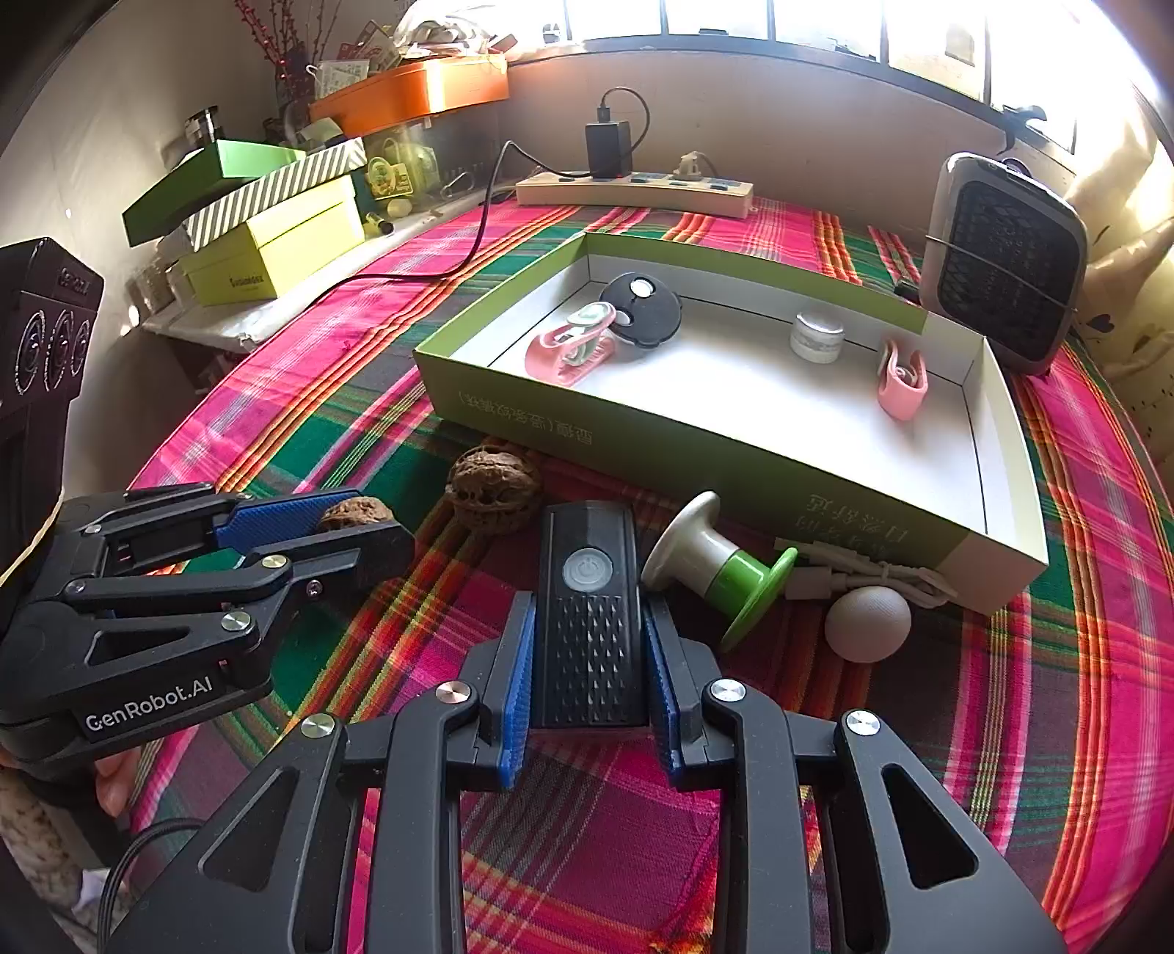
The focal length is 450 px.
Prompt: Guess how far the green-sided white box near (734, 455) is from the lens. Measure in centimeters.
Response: ~12.2 cm

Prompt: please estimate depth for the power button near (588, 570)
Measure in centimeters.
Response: ~11.4 cm

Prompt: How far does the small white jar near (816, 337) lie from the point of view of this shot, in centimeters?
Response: ~18.6 cm

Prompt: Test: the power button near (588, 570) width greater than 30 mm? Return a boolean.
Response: False

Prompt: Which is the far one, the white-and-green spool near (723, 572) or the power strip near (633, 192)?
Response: The power strip

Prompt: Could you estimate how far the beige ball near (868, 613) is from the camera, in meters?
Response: ~0.098 m

